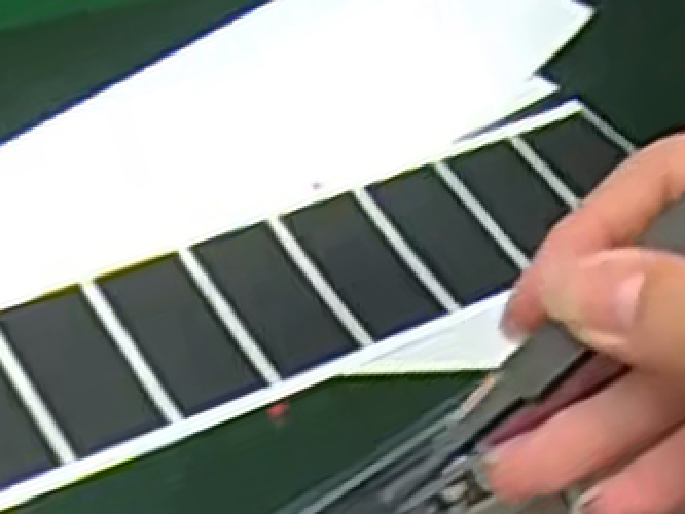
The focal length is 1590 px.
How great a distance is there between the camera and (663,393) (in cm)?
30.2

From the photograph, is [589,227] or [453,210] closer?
[589,227]

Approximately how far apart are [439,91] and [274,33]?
2.11 inches

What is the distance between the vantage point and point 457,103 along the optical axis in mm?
476

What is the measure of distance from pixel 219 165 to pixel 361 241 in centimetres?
4.5

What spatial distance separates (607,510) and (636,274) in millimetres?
45

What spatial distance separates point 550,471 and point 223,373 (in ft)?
0.389

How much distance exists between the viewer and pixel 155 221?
16.71 inches

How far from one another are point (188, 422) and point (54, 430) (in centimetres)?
3.1

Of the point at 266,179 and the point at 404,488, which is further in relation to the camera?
the point at 266,179

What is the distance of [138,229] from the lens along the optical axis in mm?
422

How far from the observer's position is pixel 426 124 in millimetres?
466

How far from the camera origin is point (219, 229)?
16.85 inches

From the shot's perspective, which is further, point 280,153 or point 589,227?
point 280,153

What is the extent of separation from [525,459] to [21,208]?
0.175 m

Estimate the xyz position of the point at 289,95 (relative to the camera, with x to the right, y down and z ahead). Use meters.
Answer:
(-0.016, -0.047, 0.469)

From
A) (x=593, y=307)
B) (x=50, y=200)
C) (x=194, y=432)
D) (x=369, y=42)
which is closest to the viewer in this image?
(x=593, y=307)

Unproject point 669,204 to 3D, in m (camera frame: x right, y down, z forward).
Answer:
(0.062, -0.010, 0.300)

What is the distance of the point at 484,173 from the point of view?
0.455 metres

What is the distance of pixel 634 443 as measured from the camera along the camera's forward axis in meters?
0.300

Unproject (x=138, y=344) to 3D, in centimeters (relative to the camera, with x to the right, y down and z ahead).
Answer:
(-5.0, 2.2, 39.9)

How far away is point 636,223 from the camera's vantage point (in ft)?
0.990

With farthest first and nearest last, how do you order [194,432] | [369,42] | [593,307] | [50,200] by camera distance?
1. [369,42]
2. [50,200]
3. [194,432]
4. [593,307]
